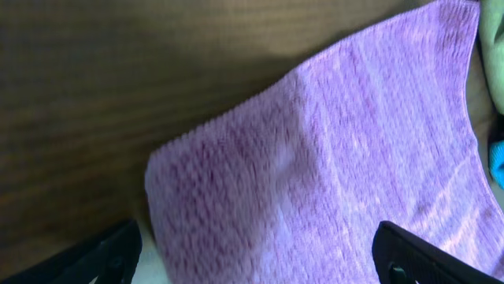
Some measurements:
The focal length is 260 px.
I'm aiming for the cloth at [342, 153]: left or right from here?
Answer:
right
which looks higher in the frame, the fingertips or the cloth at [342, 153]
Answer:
In the frame, the cloth at [342, 153] appears higher than the fingertips.
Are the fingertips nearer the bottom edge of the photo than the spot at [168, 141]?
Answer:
Yes.
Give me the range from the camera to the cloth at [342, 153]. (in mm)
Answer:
Close to 158mm.
